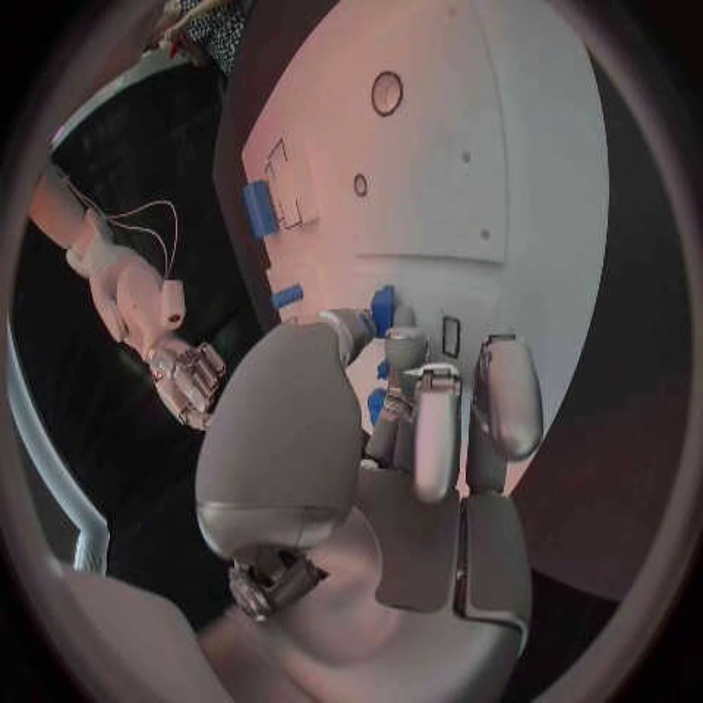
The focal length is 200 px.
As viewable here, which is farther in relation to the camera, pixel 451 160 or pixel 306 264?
pixel 306 264

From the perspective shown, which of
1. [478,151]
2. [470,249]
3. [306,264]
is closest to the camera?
[478,151]

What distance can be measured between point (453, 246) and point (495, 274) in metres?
0.03

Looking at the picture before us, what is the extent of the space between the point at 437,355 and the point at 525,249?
80mm

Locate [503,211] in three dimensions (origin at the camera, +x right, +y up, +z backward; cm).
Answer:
(6.7, 5.1, -6.7)

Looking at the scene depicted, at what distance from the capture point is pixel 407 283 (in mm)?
129

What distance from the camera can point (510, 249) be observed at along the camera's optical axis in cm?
7.5

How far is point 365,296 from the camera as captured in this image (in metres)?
0.17

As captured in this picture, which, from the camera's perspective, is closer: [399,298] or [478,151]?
[478,151]

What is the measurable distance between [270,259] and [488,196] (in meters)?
0.30

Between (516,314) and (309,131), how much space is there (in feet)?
0.60

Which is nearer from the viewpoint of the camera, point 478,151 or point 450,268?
point 478,151

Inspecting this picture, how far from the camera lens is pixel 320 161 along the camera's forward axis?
5.17 inches

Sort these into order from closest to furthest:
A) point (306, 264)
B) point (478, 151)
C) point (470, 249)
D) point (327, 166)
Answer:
point (478, 151), point (470, 249), point (327, 166), point (306, 264)

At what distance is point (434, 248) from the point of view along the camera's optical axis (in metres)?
0.10

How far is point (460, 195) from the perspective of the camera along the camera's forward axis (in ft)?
0.26

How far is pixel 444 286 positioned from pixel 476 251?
2.8 cm

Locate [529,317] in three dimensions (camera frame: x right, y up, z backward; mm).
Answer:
(91, 15, -80)

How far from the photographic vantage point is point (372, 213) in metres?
0.12

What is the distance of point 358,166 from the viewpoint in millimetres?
110

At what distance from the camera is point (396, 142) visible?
86mm

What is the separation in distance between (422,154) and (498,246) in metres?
0.05

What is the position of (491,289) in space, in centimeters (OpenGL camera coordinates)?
(7.3, 2.7, -9.0)
